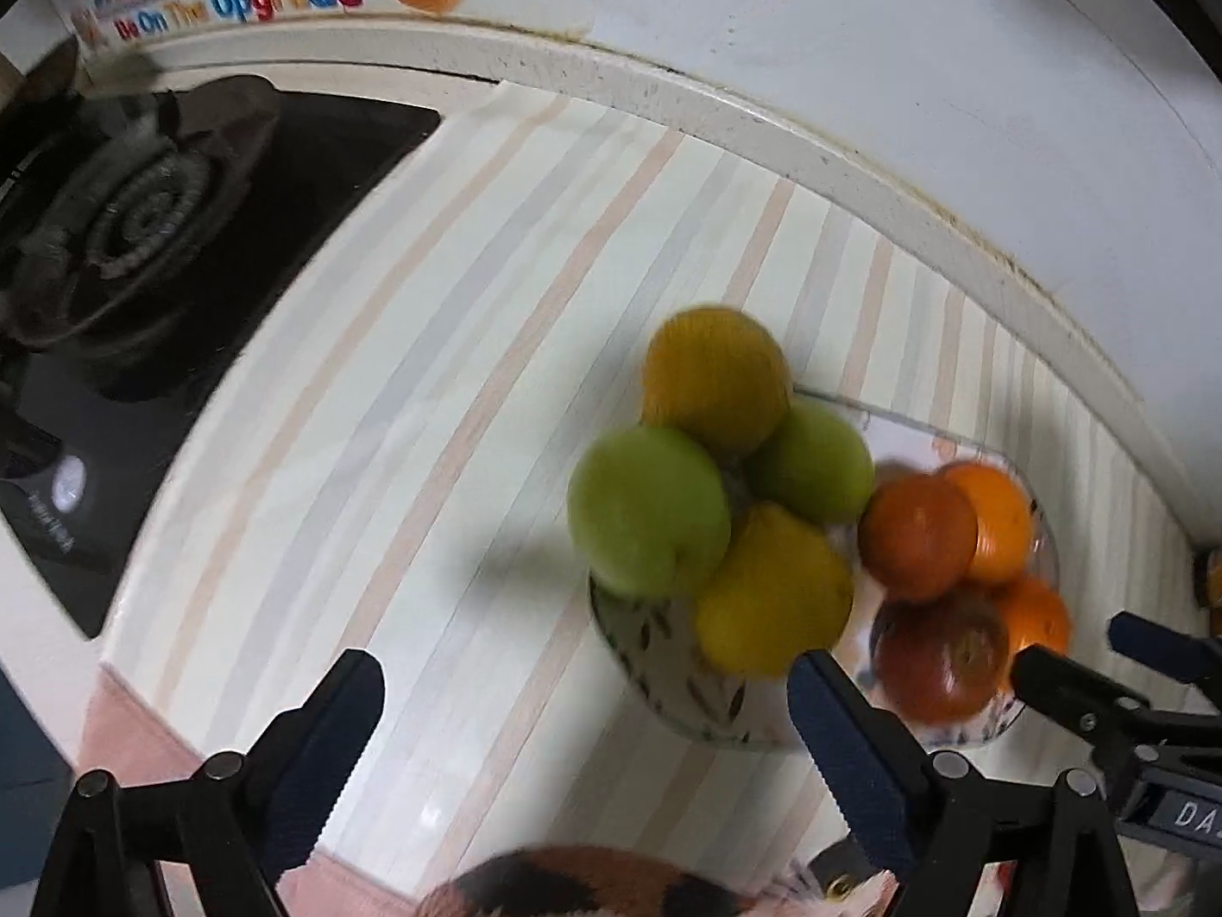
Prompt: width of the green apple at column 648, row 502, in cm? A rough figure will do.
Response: 5

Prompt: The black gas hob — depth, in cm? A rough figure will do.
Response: 24

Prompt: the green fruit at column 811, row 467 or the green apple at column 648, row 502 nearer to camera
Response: green apple

